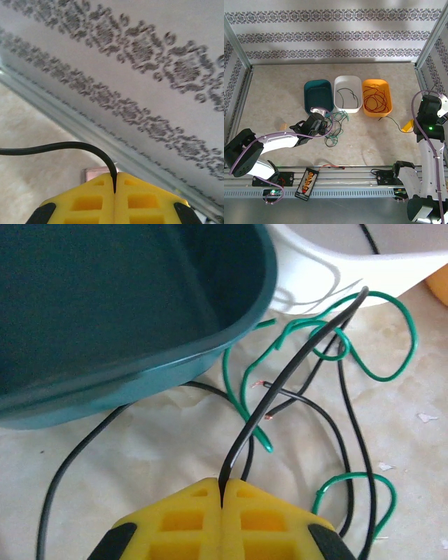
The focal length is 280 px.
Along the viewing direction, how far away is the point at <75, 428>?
142 mm

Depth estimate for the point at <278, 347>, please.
177 mm

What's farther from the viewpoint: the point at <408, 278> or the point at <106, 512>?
the point at <408, 278>

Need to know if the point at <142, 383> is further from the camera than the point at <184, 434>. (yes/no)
no

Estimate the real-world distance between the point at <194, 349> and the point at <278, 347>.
95 mm

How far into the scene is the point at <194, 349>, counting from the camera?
96 mm

